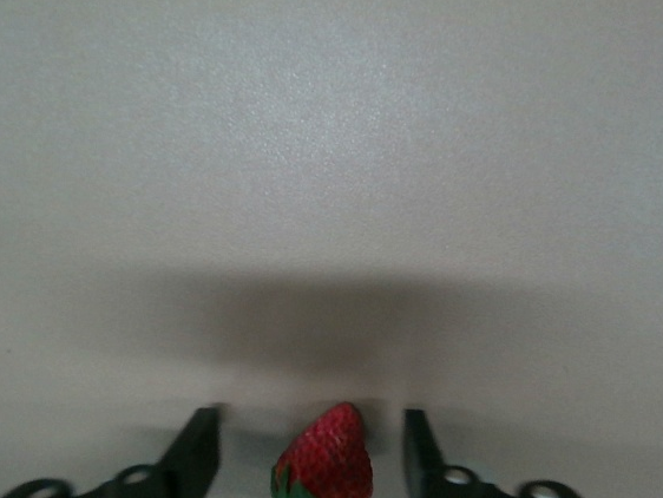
How far into the scene is the spot at pixel (353, 355), counting from the camera?
=> around 152 mm
I need the actual distance from the spot at pixel (71, 451) to the spot at pixel (207, 46), not the on-screen one.
=> around 141 mm
Tell me how far into the scene the spot at pixel (119, 31) sits, measured from the camera.
=> around 142 mm
How far away from the viewer does the spot at pixel (26, 466) sit?
=> around 155 mm
what's the real distance the spot at pixel (119, 31) to the spot at pixel (590, 194)
=> around 158 mm
the depth at the spot at pixel (207, 46)?
=> around 143 mm
